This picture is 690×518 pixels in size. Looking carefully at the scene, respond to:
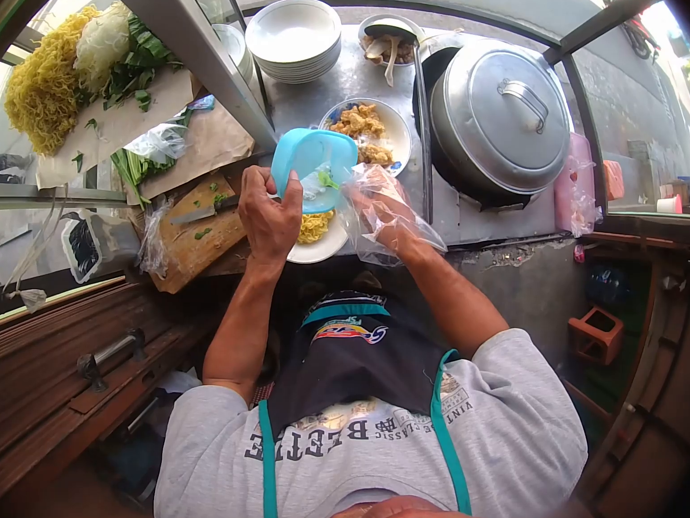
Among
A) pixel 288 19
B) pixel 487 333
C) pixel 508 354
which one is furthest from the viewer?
pixel 288 19

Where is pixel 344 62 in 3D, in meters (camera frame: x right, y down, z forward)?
(0.008, -0.441, 0.504)

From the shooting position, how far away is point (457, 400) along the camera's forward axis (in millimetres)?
221

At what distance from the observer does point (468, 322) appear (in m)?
0.346

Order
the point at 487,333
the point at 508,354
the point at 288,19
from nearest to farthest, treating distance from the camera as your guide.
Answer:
the point at 508,354, the point at 487,333, the point at 288,19

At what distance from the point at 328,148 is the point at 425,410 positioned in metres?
0.383

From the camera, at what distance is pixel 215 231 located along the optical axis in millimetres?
511

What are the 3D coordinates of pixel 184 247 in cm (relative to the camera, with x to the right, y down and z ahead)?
(-34.0, -2.2, 51.1)

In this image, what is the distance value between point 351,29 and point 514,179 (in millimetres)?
499

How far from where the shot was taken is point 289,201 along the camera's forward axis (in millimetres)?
330

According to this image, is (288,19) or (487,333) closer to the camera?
(487,333)

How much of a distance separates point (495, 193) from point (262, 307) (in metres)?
0.539

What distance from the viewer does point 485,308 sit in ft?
1.147

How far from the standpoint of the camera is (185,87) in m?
0.215

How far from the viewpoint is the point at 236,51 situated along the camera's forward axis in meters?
0.361

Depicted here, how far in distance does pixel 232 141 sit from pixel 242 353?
39.3 centimetres

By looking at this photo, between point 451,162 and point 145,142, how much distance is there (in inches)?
25.39

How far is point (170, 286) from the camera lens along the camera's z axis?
0.511 m

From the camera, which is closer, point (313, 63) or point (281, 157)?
point (281, 157)

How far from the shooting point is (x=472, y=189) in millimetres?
545

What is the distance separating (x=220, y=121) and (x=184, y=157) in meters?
0.110

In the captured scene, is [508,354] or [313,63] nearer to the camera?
[508,354]

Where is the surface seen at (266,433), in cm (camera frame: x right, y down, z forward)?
(-7.4, 17.6, 22.7)
